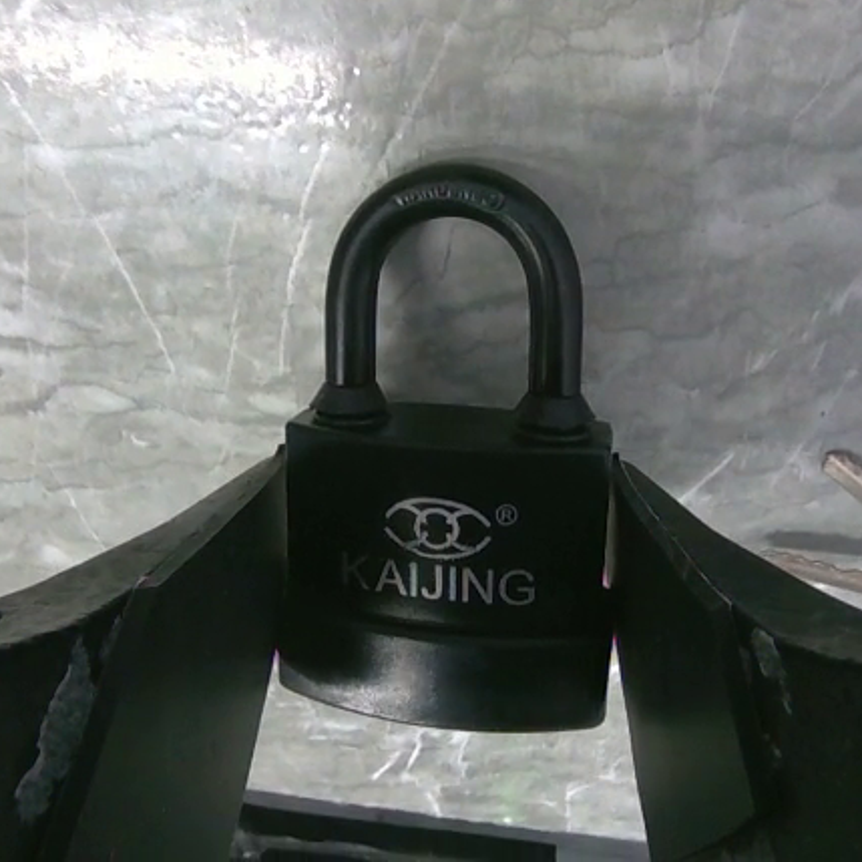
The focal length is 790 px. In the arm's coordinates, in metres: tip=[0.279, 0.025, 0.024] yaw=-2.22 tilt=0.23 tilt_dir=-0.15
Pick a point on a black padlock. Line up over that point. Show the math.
Black padlock: pixel (449, 525)
Where the gripper would land: (446, 473)
Gap right in the image ≈ 0.004 m
Gap up in the image ≈ 0.011 m (measured in the arm's xy plane; from this camera angle, the point appears below the landing spot)
Image right, in the arm's axes = (cos(yaw), sin(yaw)) = (cos(-2.22), sin(-2.22)) = (-0.605, -0.797)
Image up, in the arm's axes = (-sin(yaw), cos(yaw)) = (0.797, -0.605)
Move = gap right × image right + gap up × image up = 0.004 × (-0.605, -0.797) + 0.011 × (0.797, -0.605) = (0.006, -0.010) m
Target = tip + move = (0.279, 0.025) + (0.006, -0.010) = (0.285, 0.015) m
Length of the move = √(0.006² + (-0.010)²) = 0.012 m
Lined up before moving (within 0.02 m)? 0.012 < 0.02, so yes
